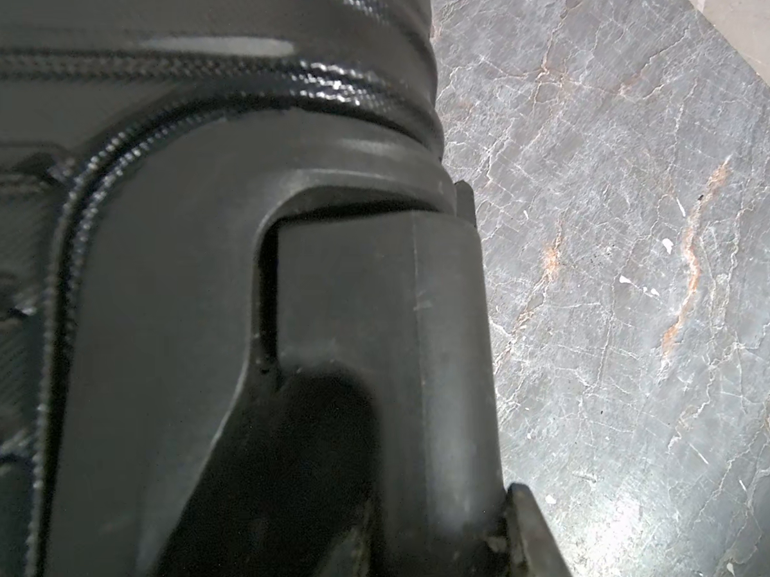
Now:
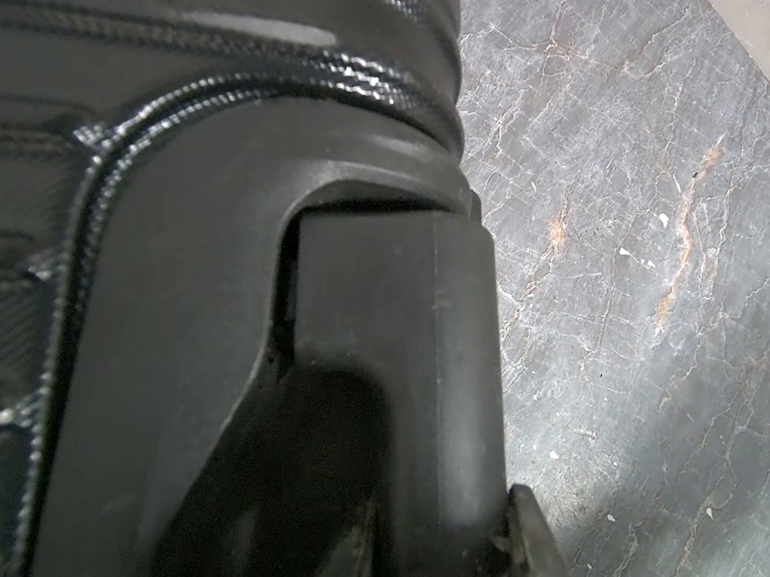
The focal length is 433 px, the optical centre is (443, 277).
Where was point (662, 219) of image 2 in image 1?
[666, 244]
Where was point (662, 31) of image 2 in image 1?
[660, 53]
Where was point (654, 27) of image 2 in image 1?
[651, 50]
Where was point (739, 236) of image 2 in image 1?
[753, 261]
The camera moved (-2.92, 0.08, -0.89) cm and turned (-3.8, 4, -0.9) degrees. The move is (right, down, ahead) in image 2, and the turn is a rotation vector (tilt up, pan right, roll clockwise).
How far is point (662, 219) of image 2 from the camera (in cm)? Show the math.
In image 1: (666, 244)
Lens distortion: small
Corrected for the turn = (666, 244) rotated by (3.8, -4, 0.9) degrees = (631, 220)
Parallax in x = 631 - 662 = -31 px
Pixels from centre = 631 - 443 = 188 px
Depth = (focal length × move right - pixels from centre × move ahead) / parallax = (433 × (-2.92) - 188 × (-0.89)) / (-31) = (-1264.36 - (-167.32)) / (-31) = -1097.04 / (-31) = 35.4 cm
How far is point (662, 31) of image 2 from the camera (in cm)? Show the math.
In image 1: (660, 53)
Lens distortion: small, but non-square pixels can throw off triangulation
Depth ≈ 37.8 cm
